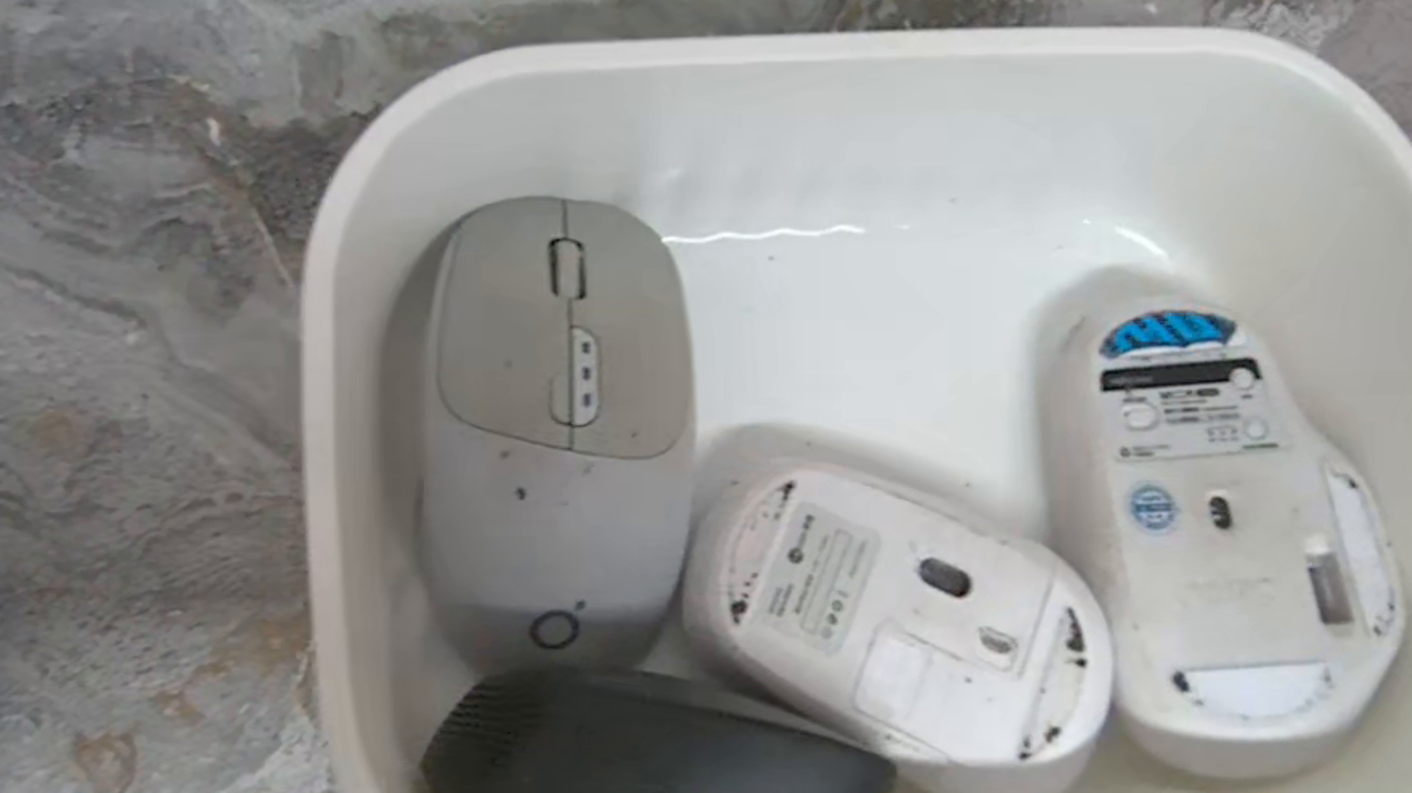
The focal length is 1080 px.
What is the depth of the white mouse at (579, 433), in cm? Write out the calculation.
Physical span ≈ 5.8 cm
Edges: (424, 433), (693, 433)
Apparent span = 693 - 424 = 269 px
Distance = focal length * physical span / apparent span = 1080 * 5.8 / 269 = 23.3 cm
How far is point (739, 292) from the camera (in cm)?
27.9
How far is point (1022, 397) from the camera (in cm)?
28.4
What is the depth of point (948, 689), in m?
0.234
